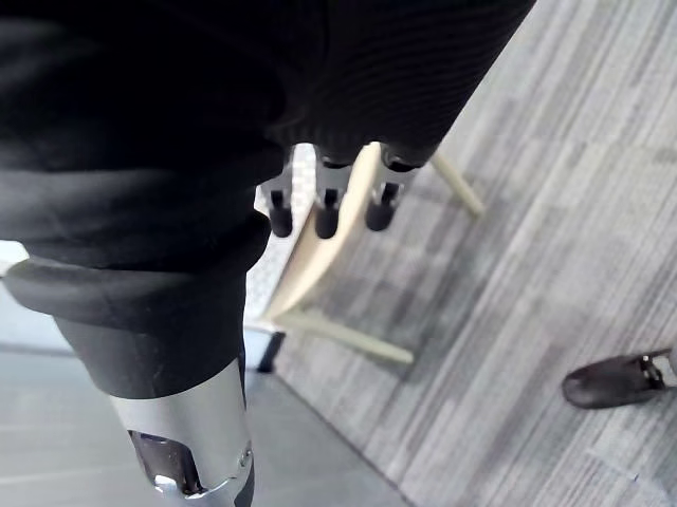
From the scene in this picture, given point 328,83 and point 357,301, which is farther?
point 357,301

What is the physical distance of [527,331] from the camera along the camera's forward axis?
57.3 centimetres

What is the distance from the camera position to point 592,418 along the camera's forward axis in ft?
1.618

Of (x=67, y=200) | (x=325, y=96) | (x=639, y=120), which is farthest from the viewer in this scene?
(x=639, y=120)

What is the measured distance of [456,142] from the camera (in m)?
0.744

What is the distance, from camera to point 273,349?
0.969 metres

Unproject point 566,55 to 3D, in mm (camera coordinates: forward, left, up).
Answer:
(627, -466, 414)

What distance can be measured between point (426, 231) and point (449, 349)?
0.264 metres

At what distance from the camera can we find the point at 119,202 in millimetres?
46

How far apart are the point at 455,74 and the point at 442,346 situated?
0.665 meters

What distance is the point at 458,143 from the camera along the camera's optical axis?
0.739m

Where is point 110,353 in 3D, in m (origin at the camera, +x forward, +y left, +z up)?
(0.061, 0.041, -0.017)

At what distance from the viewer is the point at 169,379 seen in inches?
2.64

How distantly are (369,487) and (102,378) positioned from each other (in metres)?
0.694

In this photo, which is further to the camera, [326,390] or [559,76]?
[326,390]

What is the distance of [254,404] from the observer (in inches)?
28.75

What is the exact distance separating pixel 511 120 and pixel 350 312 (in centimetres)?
55.8

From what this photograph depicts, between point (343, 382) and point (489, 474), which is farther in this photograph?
point (343, 382)

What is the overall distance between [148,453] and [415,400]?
0.683m

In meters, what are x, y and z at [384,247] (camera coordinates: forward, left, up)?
(0.809, -0.139, 0.046)

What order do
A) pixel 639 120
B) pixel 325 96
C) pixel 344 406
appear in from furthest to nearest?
1. pixel 344 406
2. pixel 639 120
3. pixel 325 96

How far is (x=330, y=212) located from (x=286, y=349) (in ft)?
2.771

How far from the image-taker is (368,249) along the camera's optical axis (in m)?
0.842
